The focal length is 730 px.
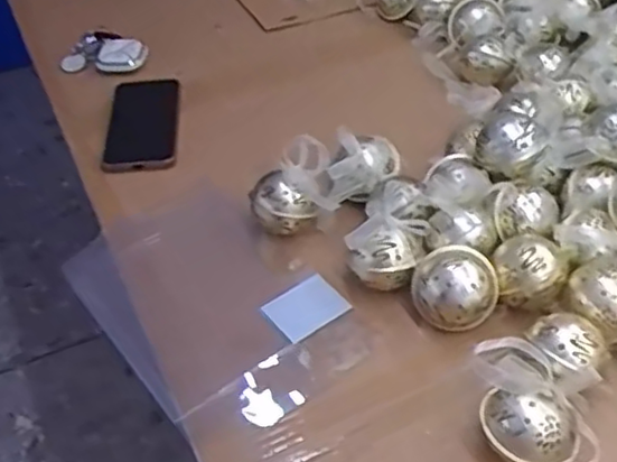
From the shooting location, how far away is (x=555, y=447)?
1.433 feet

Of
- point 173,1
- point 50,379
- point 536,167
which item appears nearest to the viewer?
point 536,167

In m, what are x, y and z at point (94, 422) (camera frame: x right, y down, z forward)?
(-0.423, 0.377, 1.441)

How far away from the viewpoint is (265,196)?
602 millimetres

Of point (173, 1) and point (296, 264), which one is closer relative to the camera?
point (296, 264)

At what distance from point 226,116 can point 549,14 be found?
1.236 ft

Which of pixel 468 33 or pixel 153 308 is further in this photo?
pixel 468 33

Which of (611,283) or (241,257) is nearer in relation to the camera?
(611,283)

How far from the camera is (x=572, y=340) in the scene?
0.480 metres

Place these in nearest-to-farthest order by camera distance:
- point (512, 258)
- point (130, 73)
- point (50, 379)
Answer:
point (512, 258) < point (130, 73) < point (50, 379)

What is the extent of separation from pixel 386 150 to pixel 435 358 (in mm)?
188

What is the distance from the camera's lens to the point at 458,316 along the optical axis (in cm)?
52.8

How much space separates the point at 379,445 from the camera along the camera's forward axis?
48.6cm

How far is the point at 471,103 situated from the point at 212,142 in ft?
0.900

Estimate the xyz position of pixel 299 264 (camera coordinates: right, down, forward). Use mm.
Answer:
(-8, 29, 647)

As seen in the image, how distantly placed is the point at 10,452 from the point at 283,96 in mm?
978

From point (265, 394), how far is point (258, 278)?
15.5 cm

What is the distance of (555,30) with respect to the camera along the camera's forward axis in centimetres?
81.8

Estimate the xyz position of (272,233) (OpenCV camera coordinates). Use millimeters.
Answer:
(-30, 2, 615)

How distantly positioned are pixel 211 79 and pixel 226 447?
1.568ft

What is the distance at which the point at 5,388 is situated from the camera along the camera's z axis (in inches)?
59.08

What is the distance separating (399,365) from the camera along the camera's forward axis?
53.3cm

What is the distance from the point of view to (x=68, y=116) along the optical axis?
0.796 m
